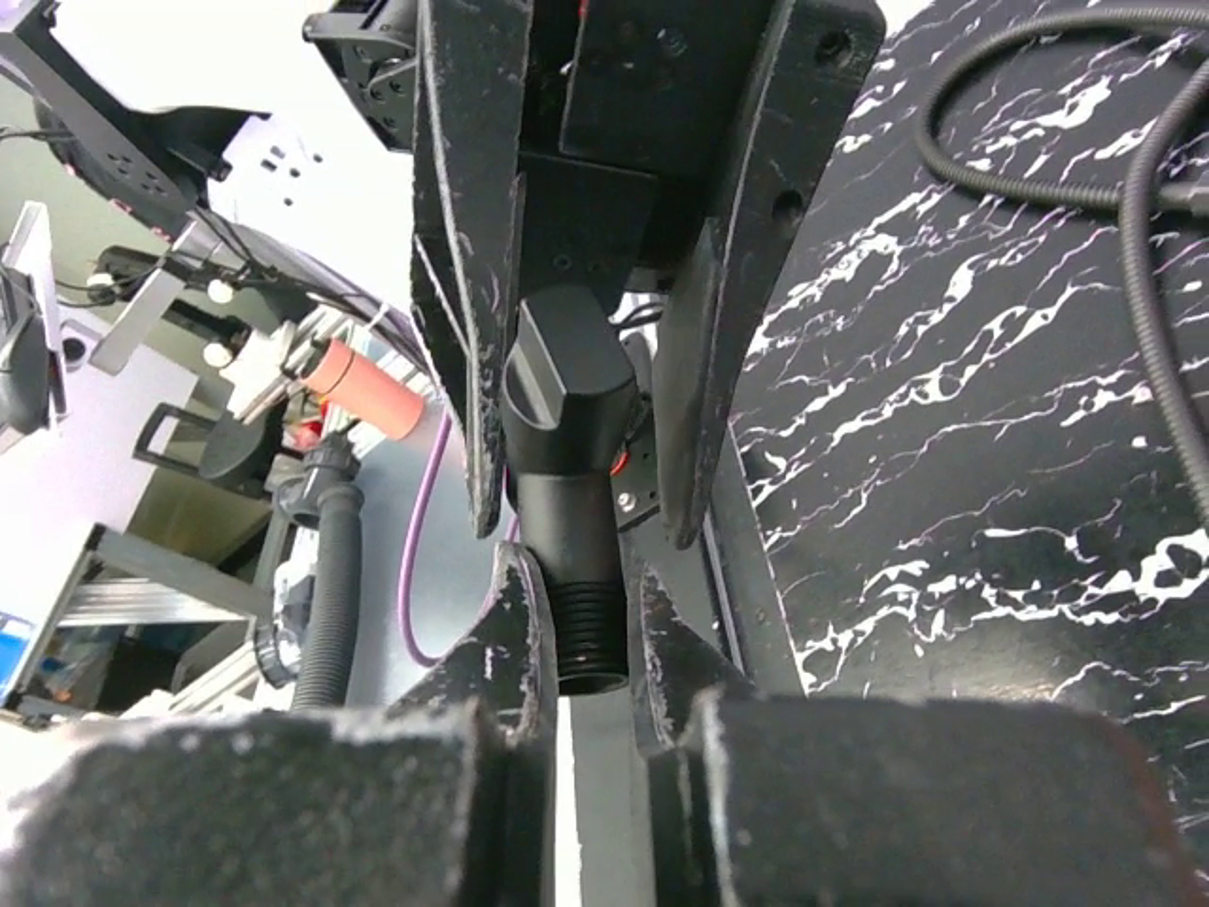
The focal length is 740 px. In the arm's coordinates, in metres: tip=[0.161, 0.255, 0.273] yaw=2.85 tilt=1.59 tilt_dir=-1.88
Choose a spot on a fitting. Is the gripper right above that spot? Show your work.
Fitting: at (567, 426)
Going straight down, the gripper lands at: (603, 558)
Offset right in the image ≈ 0.017 m (measured in the arm's xy plane; from this camera angle, the point appears left of the landing spot)
Offset up in the image ≈ 0.002 m
Image right, in the arm's axes = (cos(yaw), sin(yaw)) = (cos(2.85), sin(2.85)) = (-0.958, 0.287)
Image up, in the arm's axes = (-sin(yaw), cos(yaw)) = (-0.287, -0.958)
Move = offset right · image right + offset up · image up = 0.017 · (-0.958, 0.287) + 0.002 · (-0.287, -0.958) = (-0.017, 0.003) m
New position = tip + move = (0.161, 0.255) + (-0.017, 0.003) = (0.144, 0.258) m
Distance to move = √((-0.017)² + 0.003²) = 0.017 m
Lined up (within 0.02 m)? 0.017 < 0.02, so yes
